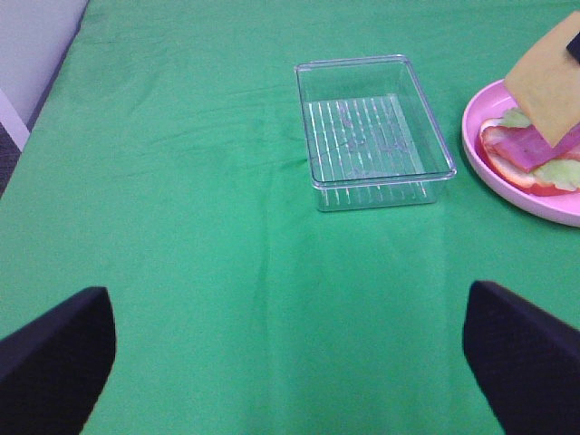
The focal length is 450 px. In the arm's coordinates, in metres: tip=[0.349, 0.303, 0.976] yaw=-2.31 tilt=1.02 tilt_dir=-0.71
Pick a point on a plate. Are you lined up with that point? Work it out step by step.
Plate: at (560, 208)
Spot straight below the gripper: below the picture
Offset right in the picture ~ 0.239 m
Offset up in the picture ~ 0.189 m
Picture right, in the arm's axes = (cos(yaw), sin(yaw)) = (cos(-2.31), sin(-2.31)) = (-0.674, -0.739)
Picture up, in the arm's axes = (-sin(yaw), cos(yaw)) = (0.739, -0.674)
Move = offset right * picture right + offset up * picture up = 0.239 * (-0.674, -0.739) + 0.189 * (0.739, -0.674) = (-0.021, -0.304) m
Target = tip + move = (0.349, 0.303) + (-0.021, -0.304) = (0.328, -0.001) m
Length of the move = sqrt((-0.021)**2 + (-0.304)**2) = 0.305 m
Lined up (within 0.02 m)? 0.305 >= 0.02, so no
